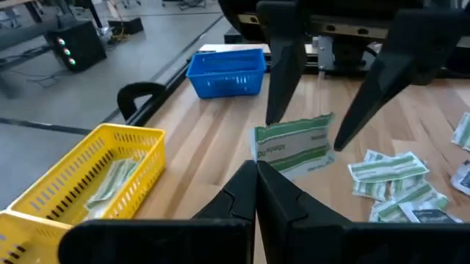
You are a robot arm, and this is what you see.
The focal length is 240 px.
- How long does the green-striped bandage packet at pixel column 402, row 167 measure from end to end?
- 9.1 cm
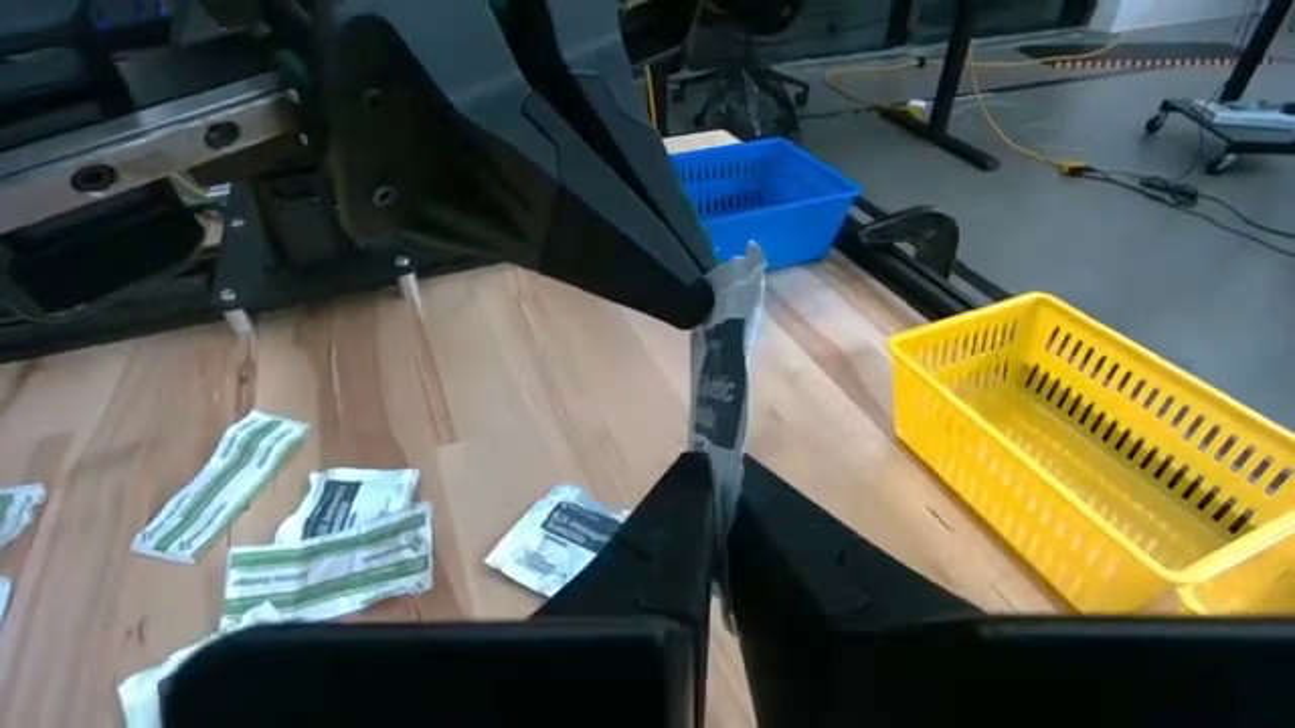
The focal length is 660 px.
- How long does the green-white strip packet at pixel column 264, row 437 measure from end to end?
- 8.7 cm
